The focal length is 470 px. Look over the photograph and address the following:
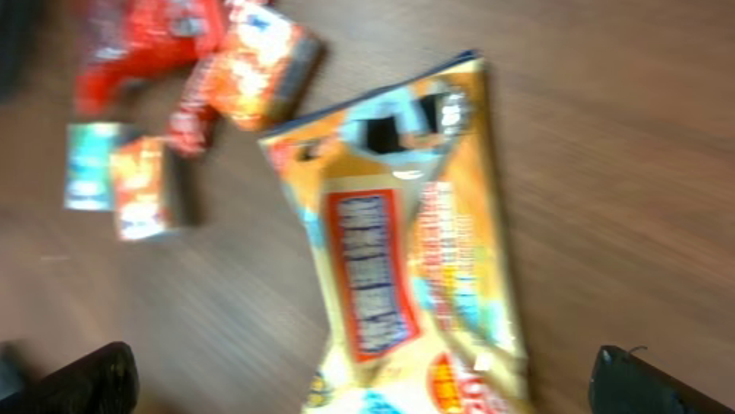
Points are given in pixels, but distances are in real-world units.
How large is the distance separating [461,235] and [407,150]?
54 mm

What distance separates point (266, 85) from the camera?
0.987 feet

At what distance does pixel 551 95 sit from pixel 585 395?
0.149 m

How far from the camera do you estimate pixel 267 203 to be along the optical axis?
1.083 ft

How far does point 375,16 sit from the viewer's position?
0.952 ft

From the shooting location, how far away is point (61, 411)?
0.073m

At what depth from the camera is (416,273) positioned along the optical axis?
0.257m

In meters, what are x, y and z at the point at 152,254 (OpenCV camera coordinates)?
(-0.178, 0.039, 0.389)

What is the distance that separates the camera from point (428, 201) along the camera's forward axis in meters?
0.255

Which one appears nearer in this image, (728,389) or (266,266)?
(728,389)

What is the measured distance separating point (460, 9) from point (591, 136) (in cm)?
10.1

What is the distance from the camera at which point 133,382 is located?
0.097 meters

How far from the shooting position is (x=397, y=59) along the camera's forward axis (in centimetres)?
28.2

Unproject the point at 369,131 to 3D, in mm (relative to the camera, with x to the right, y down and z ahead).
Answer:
(1, -43, 269)

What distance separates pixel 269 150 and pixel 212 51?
0.093m

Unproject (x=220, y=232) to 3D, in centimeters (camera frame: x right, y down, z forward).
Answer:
(-10.9, 1.9, 35.2)

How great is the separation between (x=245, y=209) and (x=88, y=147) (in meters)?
0.163

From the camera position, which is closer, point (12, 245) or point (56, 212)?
point (56, 212)

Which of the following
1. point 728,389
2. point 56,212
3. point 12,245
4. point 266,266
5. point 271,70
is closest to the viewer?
point 728,389

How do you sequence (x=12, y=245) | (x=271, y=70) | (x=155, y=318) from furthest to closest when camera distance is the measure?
(x=12, y=245) → (x=155, y=318) → (x=271, y=70)

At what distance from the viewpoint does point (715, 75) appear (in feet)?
0.676

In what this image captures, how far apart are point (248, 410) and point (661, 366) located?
257 millimetres

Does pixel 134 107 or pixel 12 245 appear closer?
pixel 134 107
